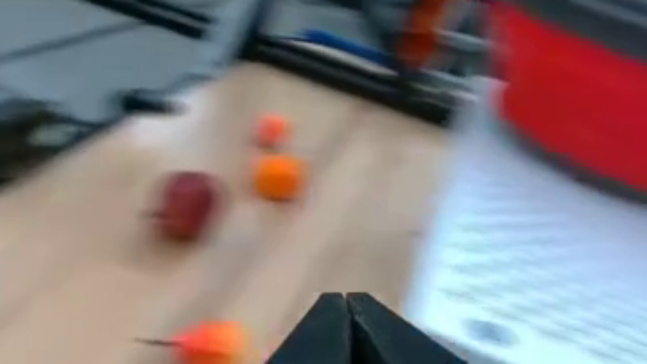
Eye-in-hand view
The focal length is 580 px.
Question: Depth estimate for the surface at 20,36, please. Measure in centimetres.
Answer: 277

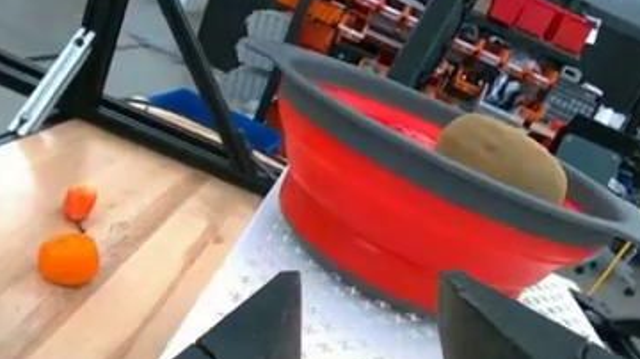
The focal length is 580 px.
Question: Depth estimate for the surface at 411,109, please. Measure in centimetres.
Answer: 39

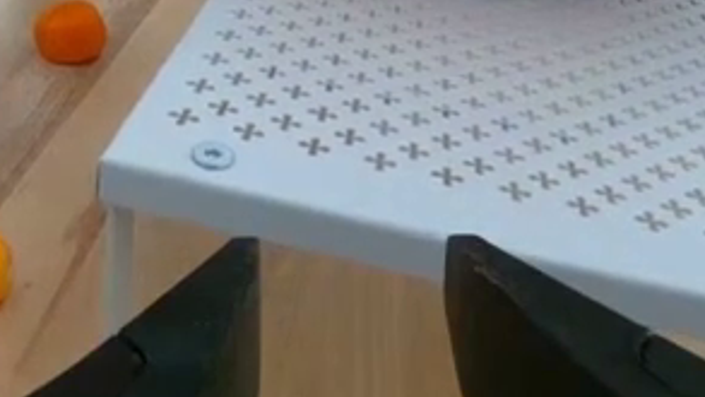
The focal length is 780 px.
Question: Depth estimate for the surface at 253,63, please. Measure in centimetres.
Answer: 21

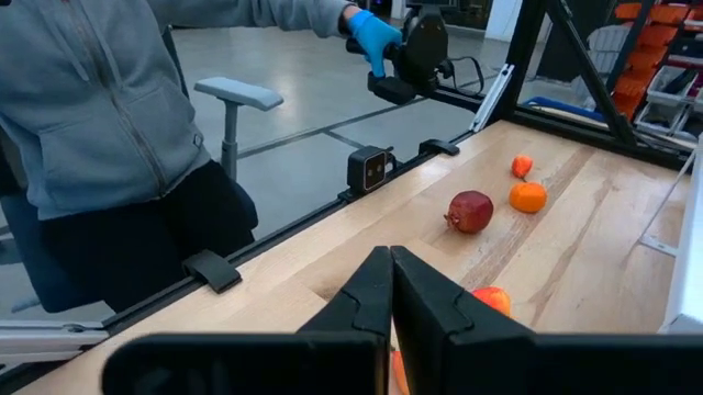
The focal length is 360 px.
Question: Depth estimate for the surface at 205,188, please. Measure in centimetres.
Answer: 83

